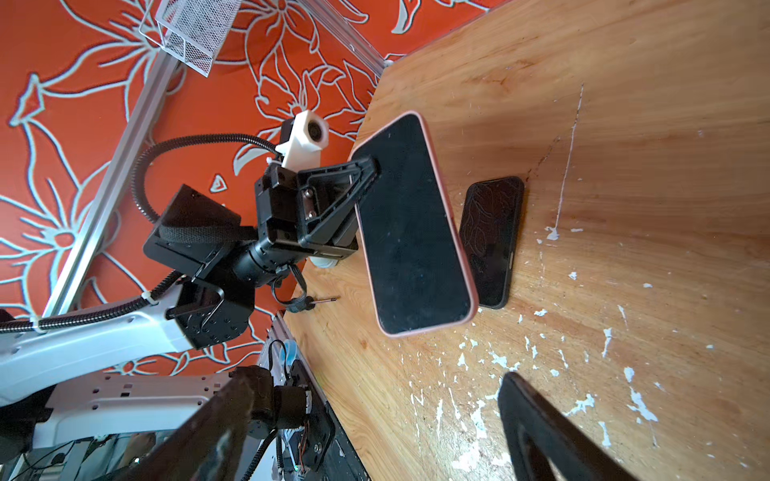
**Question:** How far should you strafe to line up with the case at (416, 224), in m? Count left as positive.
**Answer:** -0.028

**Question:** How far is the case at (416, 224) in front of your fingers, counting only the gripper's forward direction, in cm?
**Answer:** 12.2

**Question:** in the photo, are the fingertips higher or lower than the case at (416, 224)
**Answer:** lower

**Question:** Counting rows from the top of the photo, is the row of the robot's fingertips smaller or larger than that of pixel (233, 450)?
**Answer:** smaller

